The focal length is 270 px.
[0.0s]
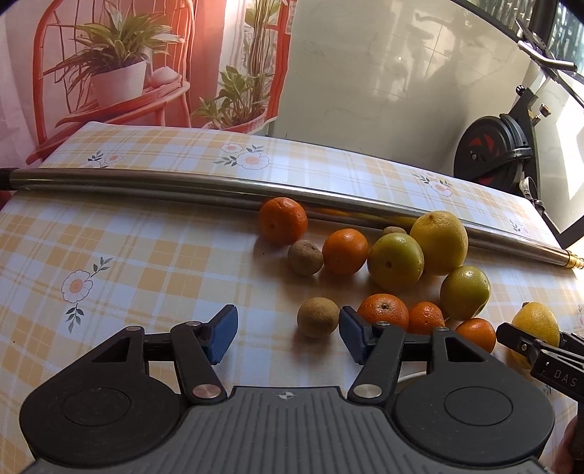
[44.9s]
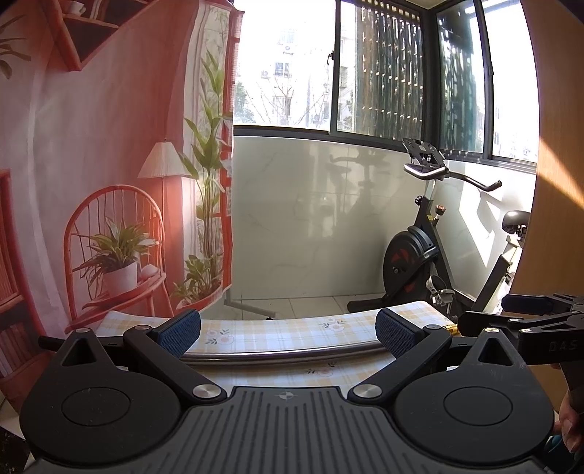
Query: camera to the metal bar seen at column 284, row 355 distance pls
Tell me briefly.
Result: About 0.492 metres from the camera.
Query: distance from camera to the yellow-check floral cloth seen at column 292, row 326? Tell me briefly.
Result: Roughly 0.632 metres from the viewpoint.
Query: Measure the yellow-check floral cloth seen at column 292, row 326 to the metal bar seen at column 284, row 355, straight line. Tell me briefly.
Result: Close to 0.141 metres.
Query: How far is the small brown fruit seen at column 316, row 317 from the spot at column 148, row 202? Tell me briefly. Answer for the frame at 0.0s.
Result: About 0.188 metres.
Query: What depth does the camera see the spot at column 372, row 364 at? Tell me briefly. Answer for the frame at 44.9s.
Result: 0.502 metres or so.
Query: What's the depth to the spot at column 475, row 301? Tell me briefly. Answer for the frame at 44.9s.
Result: It's 0.931 metres away.
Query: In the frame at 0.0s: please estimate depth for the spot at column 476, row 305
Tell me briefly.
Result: 0.174 metres from the camera.
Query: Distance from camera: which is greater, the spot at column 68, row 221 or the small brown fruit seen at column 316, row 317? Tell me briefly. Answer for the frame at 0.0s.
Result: The spot at column 68, row 221 is the more distant one.
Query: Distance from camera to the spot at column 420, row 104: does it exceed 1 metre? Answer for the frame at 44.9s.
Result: Yes
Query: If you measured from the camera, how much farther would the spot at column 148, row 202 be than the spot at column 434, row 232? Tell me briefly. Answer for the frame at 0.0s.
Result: That's about 0.038 metres.
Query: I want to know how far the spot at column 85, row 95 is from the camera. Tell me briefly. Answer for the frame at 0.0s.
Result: It's roughly 0.371 metres from the lens.
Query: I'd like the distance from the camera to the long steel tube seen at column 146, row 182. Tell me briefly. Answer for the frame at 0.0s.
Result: Around 0.224 metres.
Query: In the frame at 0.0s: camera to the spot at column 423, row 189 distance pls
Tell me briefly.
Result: Depth: 0.330 metres.
